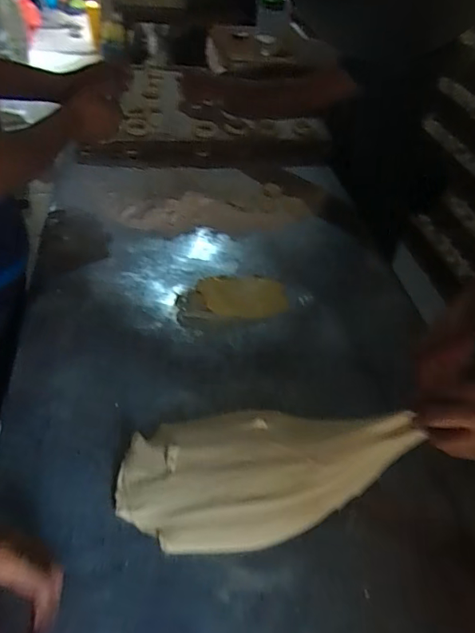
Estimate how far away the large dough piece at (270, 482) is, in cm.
50.0
